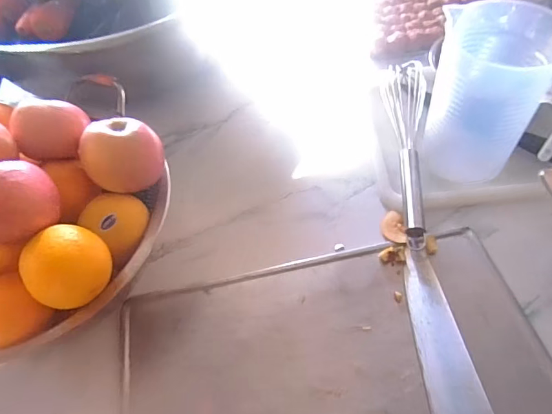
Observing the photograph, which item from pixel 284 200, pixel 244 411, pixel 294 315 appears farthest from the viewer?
pixel 284 200

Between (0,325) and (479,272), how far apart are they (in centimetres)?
52.2

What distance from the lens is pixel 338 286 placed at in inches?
20.53

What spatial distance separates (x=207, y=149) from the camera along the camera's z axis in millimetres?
671

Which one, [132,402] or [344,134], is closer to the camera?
[132,402]

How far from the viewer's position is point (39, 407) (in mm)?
463

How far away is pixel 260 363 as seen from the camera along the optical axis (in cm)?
47.2

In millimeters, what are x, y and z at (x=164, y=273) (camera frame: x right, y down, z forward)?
(-144, 86, 548)

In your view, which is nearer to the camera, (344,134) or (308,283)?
(308,283)

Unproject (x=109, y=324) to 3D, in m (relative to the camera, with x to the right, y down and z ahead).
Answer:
(-0.198, 0.139, 0.504)

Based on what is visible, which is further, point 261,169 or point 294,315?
point 261,169

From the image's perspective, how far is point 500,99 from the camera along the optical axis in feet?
1.77

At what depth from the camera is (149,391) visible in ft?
1.52

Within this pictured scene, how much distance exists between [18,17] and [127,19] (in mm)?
179

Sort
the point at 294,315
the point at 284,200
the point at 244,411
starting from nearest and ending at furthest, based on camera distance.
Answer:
the point at 244,411 < the point at 294,315 < the point at 284,200

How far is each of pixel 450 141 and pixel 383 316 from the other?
0.883 feet

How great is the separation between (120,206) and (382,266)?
0.32 metres

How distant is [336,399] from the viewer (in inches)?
17.53

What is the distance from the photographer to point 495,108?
545 millimetres

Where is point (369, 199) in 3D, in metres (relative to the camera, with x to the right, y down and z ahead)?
(0.131, -0.010, 0.596)

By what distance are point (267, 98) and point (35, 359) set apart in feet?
1.66

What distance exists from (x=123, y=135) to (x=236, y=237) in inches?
8.31

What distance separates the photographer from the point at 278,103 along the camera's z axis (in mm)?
720
